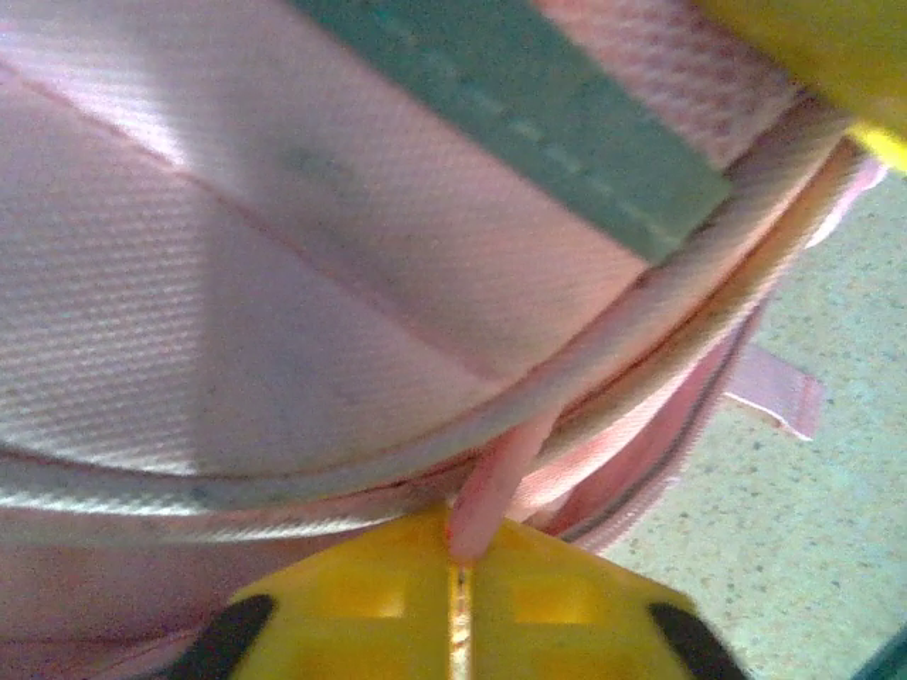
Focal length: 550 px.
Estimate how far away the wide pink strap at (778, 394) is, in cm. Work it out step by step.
Actual size ≈ 2.4 cm
Edges: (768, 414), (794, 367)
Apparent size = √((794 - 768)² + (414 - 367)²) = 54 px
Depth = focal length · actual size / apparent size = 550 · 2.4 / 54 = 24.4 cm
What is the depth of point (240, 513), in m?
0.078
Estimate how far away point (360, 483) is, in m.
0.076
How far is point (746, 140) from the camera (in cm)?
6.4
